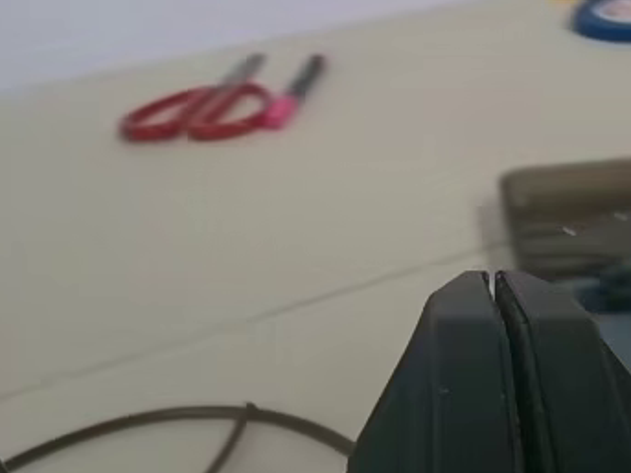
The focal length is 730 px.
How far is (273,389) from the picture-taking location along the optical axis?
22.7 centimetres

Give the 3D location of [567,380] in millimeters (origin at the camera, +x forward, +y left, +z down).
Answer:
(66, -24, 14)

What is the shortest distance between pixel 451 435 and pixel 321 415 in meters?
0.15

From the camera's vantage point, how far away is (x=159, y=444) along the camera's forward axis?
0.708 feet

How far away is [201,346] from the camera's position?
0.834 ft

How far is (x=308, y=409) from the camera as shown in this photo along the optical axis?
216mm

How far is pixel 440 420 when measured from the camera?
0.210ft

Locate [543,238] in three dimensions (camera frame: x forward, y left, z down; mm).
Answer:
(268, -87, 1)

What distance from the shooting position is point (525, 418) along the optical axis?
0.209 feet

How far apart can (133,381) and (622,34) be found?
1.320 feet

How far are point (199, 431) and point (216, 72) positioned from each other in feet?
1.21

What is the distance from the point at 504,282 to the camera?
0.09 m

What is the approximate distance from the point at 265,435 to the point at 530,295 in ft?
0.47

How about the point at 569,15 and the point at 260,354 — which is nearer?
the point at 260,354

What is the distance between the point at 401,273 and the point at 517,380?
0.21m

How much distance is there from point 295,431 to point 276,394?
18 millimetres

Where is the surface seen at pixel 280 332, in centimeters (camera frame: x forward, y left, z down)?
(25.3, 1.1, 3.3)

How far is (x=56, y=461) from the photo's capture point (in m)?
0.22

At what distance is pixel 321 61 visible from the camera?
0.52m
